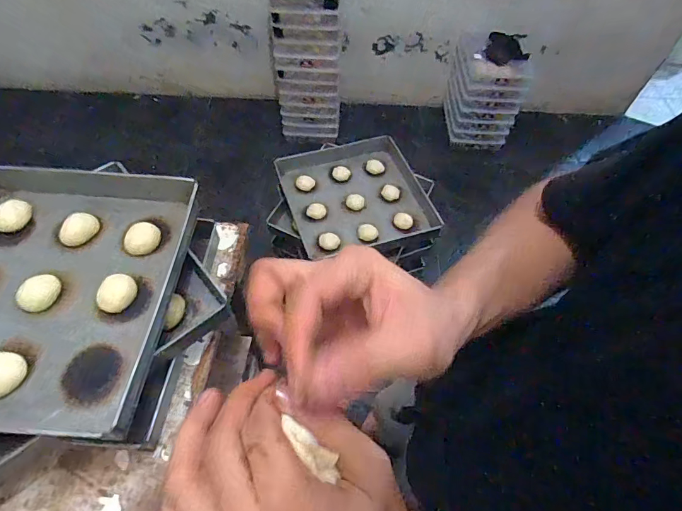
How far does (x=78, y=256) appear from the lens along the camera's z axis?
0.697m

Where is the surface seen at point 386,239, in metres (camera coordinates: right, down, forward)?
(0.132, -0.050, 1.206)

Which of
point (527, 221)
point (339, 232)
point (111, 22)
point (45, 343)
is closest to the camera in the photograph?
point (527, 221)

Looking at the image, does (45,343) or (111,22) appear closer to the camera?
(45,343)

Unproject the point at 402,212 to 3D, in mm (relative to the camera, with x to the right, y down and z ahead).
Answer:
(190, -135, 1281)

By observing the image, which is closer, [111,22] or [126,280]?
[126,280]

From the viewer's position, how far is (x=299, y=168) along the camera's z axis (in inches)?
52.40

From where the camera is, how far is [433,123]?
7.771 ft

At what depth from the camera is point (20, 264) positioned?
68.7cm

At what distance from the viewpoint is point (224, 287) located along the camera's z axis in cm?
82.0

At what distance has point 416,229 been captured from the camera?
3.957 ft

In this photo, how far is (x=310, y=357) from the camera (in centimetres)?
20.2

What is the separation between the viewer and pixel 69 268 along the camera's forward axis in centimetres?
68.5

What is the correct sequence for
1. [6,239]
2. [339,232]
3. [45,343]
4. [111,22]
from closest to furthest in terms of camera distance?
[45,343], [6,239], [339,232], [111,22]

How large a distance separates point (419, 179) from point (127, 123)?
156.5 cm

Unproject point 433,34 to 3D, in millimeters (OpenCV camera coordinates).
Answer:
(437, -1045, 1900)

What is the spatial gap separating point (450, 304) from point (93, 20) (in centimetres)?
252.3

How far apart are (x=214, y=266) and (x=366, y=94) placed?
158.7 cm

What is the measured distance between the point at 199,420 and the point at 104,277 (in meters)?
0.562

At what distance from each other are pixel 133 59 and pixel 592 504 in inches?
104.80

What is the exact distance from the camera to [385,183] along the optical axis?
134.3 cm

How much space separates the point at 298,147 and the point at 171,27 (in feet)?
2.854
